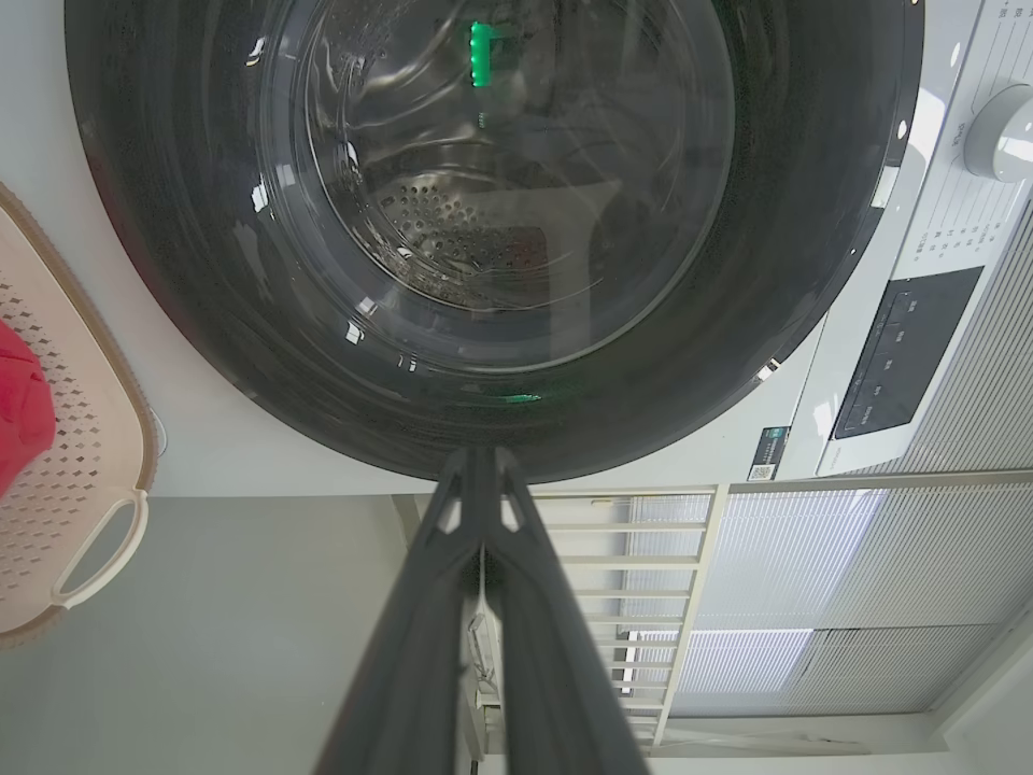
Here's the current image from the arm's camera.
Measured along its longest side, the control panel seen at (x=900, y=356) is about 15.1 centimeters.
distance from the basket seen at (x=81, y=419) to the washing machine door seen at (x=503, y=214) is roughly 41.3 centimeters
